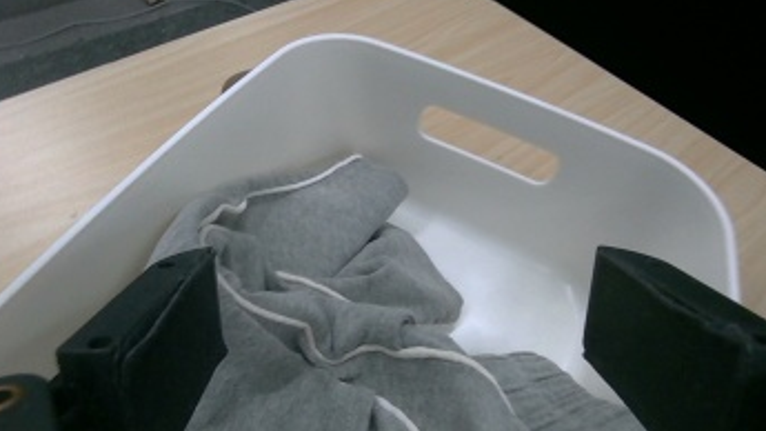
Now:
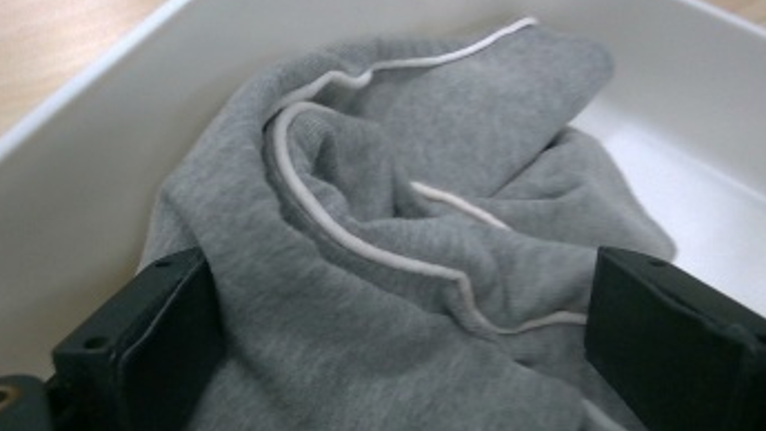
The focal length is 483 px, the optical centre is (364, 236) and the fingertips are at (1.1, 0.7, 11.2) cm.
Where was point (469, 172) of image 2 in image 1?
[317, 261]
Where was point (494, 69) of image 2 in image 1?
[333, 191]
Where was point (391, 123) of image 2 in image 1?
[266, 232]
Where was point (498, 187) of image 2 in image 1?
[337, 270]
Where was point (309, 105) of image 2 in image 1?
[213, 226]
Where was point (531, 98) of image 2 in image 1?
[355, 211]
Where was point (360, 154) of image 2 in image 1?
[244, 256]
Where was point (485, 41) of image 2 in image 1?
[328, 171]
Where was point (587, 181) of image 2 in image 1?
[389, 261]
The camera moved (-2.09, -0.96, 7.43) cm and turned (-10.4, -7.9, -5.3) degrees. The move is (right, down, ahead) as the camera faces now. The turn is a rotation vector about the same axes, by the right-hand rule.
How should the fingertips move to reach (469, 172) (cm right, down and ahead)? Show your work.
Match in image 1: (317, 261)
Lens distortion: small
With the camera's turn undone = (317, 261) rotated by (10.4, 7.9, 5.3) degrees = (386, 172)
Parallax in x = 386 - 469 = -83 px
Pixels from centre = 386 - 364 = 22 px
Depth = (focal length * move right - pixels from centre * move ahead) / parallax = (483 * (-2.09) - 22 * 7.43) / (-83) = (-1009.47 - 163.46) / (-83) = -1172.93 / (-83) = 14.1 cm
Right of the camera = (x - centre x) * depth / focal length = (469 - 364) * 14.1 / 483 = 3.1 cm
Down from the camera = (y - centre y) * depth / focal length = (172 - 236) * 14.1 / 483 = -1.9 cm
Offset = (right, down, depth) - fingertips = (3.1, -1.9, 14.1) - (1.1, 0.7, 11.2) = (2.0, -2.6, 2.9) cm
Between the fingers? no
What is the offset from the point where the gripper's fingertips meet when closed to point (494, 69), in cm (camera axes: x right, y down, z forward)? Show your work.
Match in image 1: (333, 191)
Lens distortion: small
With the camera's turn undone = (333, 191) rotated by (10.4, 7.9, 5.3) degrees = (409, 100)
Parallax in x = 409 - 494 = -85 px
Pixels from centre = 409 - 364 = 45 px
Depth = (focal length * move right - pixels from centre * move ahead) / parallax = (483 * (-2.09) - 45 * 7.43) / (-85) = (-1009.47 - 334.35) / (-85) = -1343.82 / (-85) = 15.8 cm
Right of the camera = (x - centre x) * depth / focal length = (494 - 364) * 15.8 / 483 = 4.3 cm
Down from the camera = (y - centre y) * depth / focal length = (69 - 236) * 15.8 / 483 = -5.5 cm
Offset = (right, down, depth) - fingertips = (4.3, -5.5, 15.8) - (1.1, 0.7, 11.2) = (3.2, -6.2, 4.6) cm
Between the fingers? no
